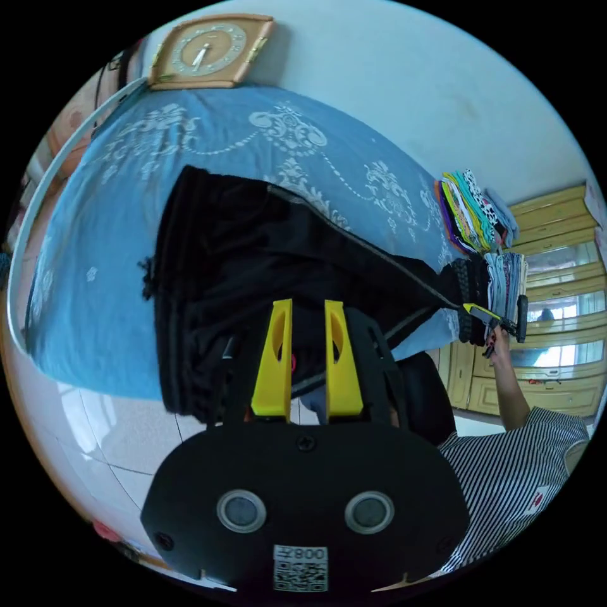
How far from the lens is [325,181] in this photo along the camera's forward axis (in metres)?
0.58

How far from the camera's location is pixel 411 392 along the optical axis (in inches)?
27.55

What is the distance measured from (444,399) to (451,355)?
221.9 centimetres

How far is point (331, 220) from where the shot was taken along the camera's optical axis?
1.883 ft

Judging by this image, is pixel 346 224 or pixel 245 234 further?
pixel 346 224

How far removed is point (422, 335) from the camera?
2.376ft

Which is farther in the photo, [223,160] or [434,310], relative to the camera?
[434,310]

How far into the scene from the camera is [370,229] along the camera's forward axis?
656mm

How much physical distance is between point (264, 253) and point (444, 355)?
283.6 centimetres

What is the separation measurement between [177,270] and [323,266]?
377mm

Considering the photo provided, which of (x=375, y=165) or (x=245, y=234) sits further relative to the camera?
(x=375, y=165)

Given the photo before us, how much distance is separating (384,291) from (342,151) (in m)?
0.70

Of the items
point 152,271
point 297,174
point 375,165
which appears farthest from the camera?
point 375,165

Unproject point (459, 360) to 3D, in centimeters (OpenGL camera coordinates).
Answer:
(231.7, -78.8, -201.6)

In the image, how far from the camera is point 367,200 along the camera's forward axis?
26.51 inches

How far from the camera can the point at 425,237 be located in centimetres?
87.1

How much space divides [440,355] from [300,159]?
2759mm

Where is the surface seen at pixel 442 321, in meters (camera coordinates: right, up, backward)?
(0.786, -0.078, -0.842)

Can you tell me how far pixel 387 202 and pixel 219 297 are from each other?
87.0 cm

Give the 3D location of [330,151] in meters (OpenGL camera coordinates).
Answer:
(0.110, 0.709, -0.617)

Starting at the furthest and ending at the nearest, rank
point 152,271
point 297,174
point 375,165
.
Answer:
point 375,165, point 297,174, point 152,271

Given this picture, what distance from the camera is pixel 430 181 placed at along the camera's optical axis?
1.12m

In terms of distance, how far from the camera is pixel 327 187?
0.58 meters
